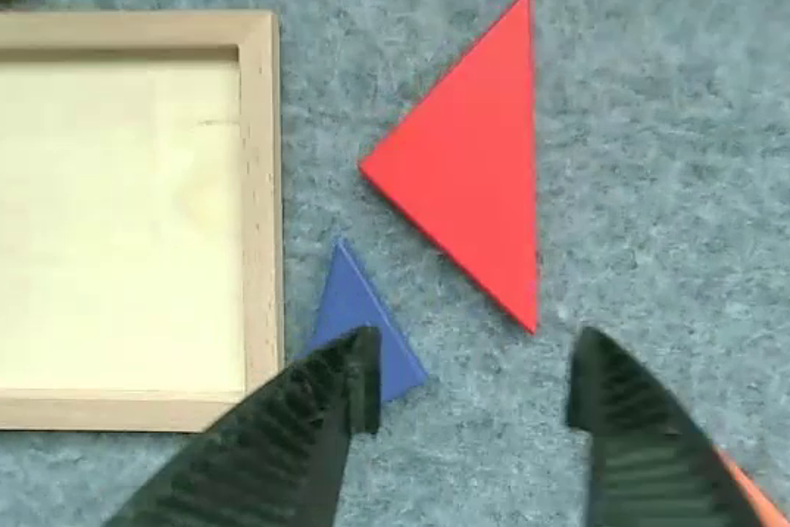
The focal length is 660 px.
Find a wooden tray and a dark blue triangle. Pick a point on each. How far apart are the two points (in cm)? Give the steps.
Wooden tray: pixel (109, 161), depth ≈ 19.7 cm
Dark blue triangle: pixel (352, 302), depth ≈ 19.0 cm
Difference across the image ≈ 8.3 cm
Depth difference = 19.7 - 19.0 = 0.7 cm
Distance = sqrt(difference across the image^2 + depth difference^2) = sqrt(8.3^2 + 0.7^2) = 8.3 cm
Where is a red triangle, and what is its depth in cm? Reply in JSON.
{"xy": [456, 162], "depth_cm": 18.7}
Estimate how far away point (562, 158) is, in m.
0.19
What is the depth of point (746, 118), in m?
0.19
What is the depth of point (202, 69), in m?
0.19
